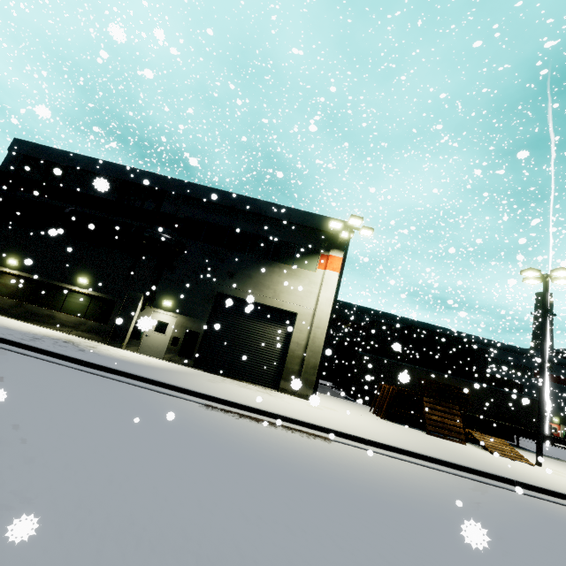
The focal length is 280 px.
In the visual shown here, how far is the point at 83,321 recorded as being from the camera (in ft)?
53.8

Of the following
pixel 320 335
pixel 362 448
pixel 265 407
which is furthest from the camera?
pixel 320 335

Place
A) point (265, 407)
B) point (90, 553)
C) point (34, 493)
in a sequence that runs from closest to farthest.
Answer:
point (90, 553)
point (34, 493)
point (265, 407)

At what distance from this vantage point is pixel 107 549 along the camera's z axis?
108 inches

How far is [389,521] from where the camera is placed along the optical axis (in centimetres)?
484

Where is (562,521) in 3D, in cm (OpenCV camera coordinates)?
(722, 615, 730)

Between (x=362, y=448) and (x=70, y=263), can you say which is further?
(x=70, y=263)

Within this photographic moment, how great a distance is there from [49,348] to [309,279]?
41.3 ft

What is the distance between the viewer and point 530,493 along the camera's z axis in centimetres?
896

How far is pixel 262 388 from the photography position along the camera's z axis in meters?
14.5

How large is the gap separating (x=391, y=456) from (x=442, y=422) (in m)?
7.55

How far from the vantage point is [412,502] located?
5891mm

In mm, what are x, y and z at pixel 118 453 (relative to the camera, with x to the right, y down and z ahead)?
(-2699, 2801, 4656)

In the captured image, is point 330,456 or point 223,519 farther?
point 330,456

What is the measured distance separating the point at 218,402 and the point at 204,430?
2.80m

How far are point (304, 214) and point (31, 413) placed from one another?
15.7 meters

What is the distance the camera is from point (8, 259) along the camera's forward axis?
17.1 meters

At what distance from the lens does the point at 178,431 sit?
20.7 feet

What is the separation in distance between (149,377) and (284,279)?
31.3ft

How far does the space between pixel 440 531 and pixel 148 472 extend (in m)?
5.07

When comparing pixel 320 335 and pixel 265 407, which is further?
pixel 320 335

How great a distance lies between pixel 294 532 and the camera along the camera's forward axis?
3801 mm

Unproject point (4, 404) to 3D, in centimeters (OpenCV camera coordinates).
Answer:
(-523, 229, 532)
